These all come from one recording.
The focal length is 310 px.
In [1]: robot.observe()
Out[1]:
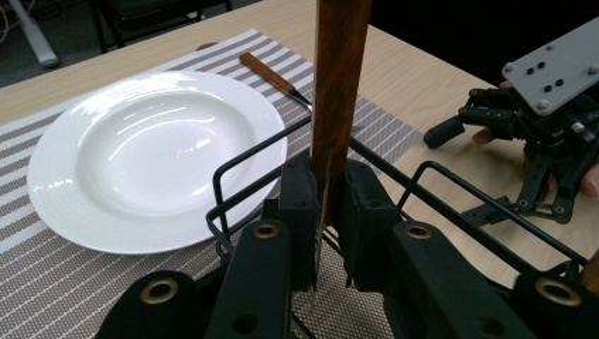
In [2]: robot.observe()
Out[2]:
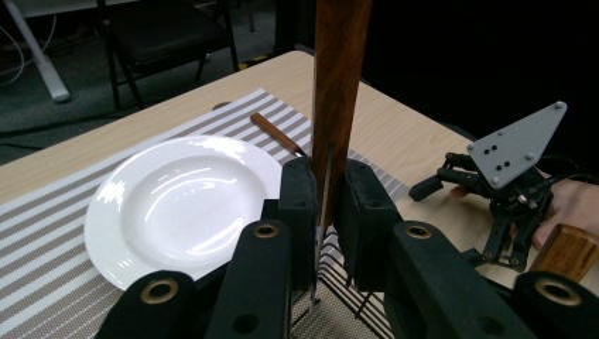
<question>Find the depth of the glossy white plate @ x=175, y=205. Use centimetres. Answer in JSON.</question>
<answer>{"estimate_cm": 34.8}</answer>
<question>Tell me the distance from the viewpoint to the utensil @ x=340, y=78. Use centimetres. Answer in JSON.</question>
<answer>{"estimate_cm": 7.4}</answer>
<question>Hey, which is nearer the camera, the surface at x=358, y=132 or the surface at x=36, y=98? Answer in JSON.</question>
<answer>{"estimate": "surface at x=358, y=132"}</answer>
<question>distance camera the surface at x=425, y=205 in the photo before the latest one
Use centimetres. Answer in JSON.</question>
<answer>{"estimate_cm": 28.8}</answer>
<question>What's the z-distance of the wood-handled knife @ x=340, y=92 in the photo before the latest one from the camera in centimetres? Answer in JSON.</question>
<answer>{"estimate_cm": 7.7}</answer>
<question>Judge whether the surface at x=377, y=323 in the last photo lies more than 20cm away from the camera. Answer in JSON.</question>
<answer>{"estimate": true}</answer>
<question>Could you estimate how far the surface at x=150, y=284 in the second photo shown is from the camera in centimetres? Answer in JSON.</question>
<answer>{"estimate_cm": 5.9}</answer>
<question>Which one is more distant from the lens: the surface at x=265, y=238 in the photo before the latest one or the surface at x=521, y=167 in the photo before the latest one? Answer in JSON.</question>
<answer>{"estimate": "surface at x=521, y=167 in the photo before the latest one"}</answer>
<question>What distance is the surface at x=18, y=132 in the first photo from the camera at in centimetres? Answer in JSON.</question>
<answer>{"estimate_cm": 30.8}</answer>
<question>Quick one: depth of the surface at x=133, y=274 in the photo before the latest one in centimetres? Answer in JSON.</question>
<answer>{"estimate_cm": 22.9}</answer>
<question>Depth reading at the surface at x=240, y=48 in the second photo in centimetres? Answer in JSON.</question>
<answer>{"estimate_cm": 192.3}</answer>
